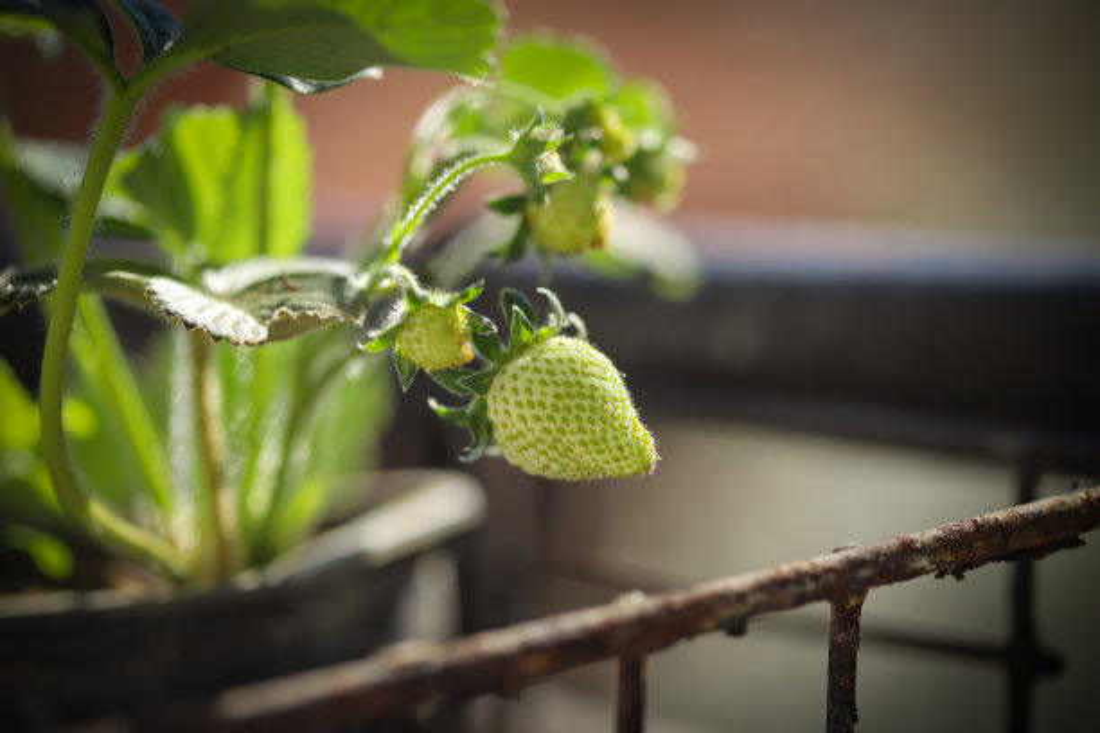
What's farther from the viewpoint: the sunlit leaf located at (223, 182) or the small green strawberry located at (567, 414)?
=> The sunlit leaf
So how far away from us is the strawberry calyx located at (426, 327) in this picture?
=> About 0.195 m
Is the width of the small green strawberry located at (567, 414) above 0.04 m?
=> No
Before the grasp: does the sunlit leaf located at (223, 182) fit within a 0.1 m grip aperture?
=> Yes
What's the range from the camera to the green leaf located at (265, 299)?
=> About 0.213 m
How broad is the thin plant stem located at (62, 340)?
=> About 0.003 m
